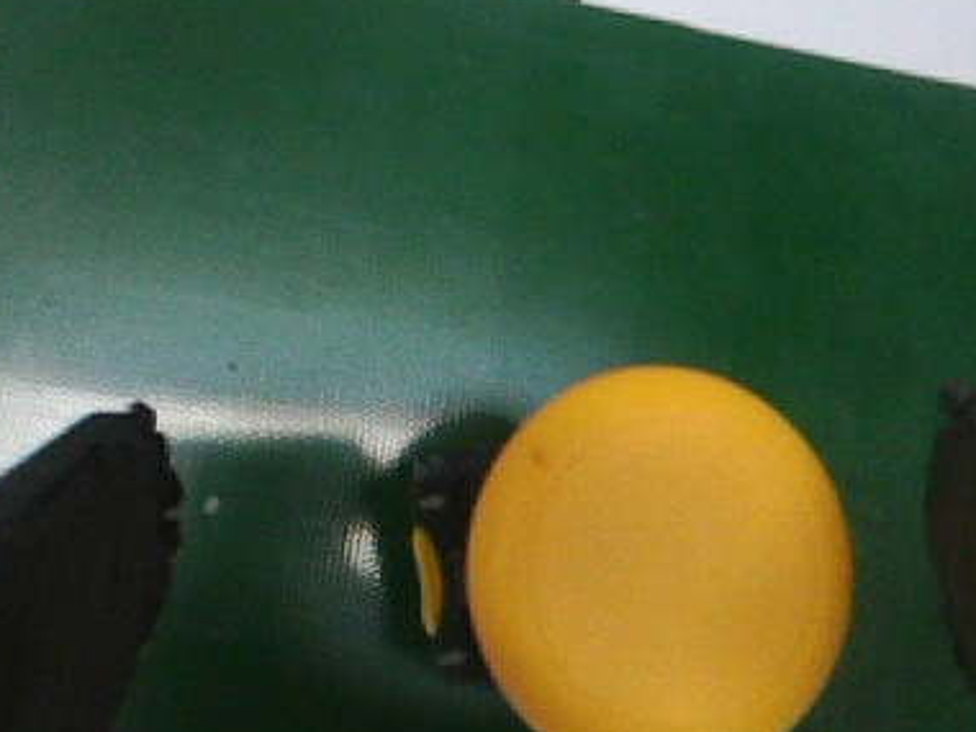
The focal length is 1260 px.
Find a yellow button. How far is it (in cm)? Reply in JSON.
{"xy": [658, 548], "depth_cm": 12.4}
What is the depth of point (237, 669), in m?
0.181
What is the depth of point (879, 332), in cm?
21.1
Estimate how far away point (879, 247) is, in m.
0.214
